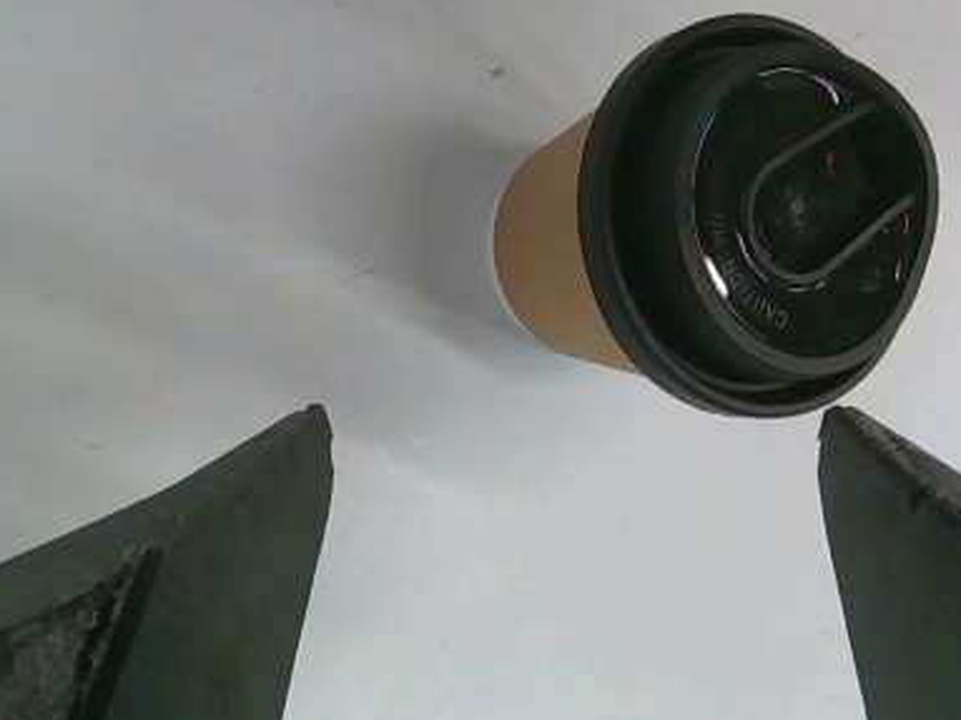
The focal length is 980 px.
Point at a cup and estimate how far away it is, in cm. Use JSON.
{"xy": [716, 237], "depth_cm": 19.2}
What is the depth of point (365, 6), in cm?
26.7
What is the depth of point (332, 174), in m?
0.26
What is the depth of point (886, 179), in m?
0.21
